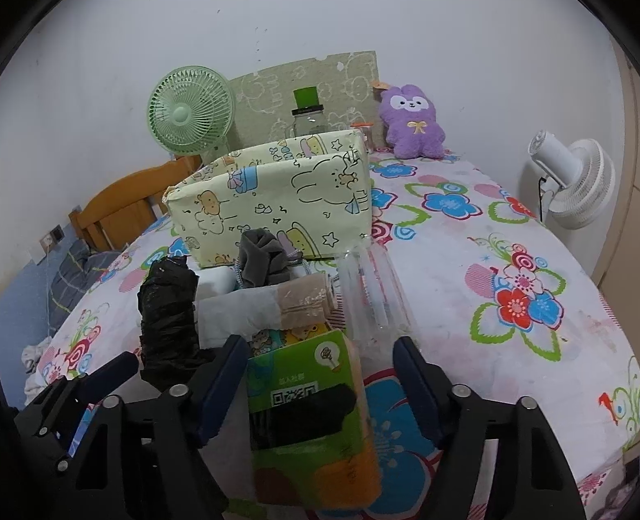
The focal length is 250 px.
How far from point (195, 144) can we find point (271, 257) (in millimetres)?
456

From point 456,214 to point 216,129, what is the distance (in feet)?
1.595

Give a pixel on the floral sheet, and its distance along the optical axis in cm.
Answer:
(505,248), 20.0 cm

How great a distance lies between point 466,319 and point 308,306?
11.0 centimetres

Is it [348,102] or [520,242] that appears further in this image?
[348,102]

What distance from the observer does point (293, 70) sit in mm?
526

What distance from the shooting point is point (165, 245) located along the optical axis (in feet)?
1.180

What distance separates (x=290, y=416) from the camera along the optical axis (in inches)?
3.30

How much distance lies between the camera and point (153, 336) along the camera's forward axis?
12.6 cm

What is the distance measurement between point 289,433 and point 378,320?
0.085 m

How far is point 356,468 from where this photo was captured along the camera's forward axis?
0.063 meters

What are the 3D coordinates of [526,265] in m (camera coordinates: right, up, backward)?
(0.192, -0.002, -0.175)

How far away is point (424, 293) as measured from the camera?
17.9 centimetres

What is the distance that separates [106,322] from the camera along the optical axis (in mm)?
223

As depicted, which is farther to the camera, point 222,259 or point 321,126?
point 321,126

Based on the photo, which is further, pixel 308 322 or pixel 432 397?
pixel 308 322

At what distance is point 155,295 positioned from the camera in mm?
138

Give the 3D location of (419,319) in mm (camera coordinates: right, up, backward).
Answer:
(69, -40, -161)

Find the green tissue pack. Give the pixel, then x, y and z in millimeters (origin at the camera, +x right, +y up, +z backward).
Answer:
(309,408), at (-4, -56, -84)
